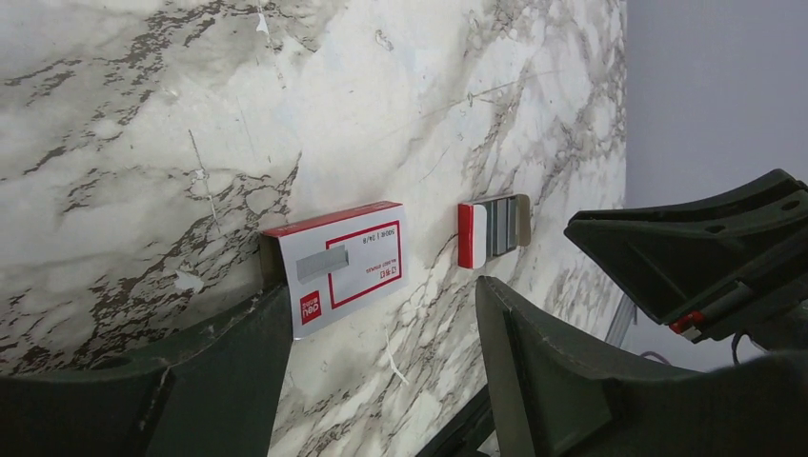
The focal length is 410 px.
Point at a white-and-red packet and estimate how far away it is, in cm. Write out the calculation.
Location: (334, 254)
Opposite edges: (326, 216), (351, 312)
Apparent span = sqrt((351 - 326)^2 + (312 - 216)^2) = 99 px
True span ≈ 4.0 cm
Distance = focal length * true span / apparent span = 410 * 4.0 / 99 = 16.6 cm
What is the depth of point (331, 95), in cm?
16.1
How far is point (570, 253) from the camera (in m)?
0.437
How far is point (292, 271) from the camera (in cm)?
14.1
